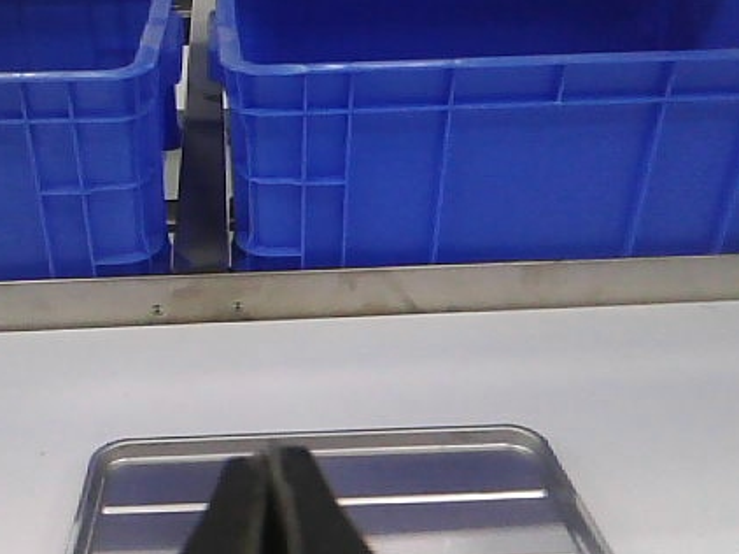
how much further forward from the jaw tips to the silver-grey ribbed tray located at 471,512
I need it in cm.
About 25.2 cm.
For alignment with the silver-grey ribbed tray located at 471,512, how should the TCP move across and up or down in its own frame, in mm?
99 mm right; 178 mm down.
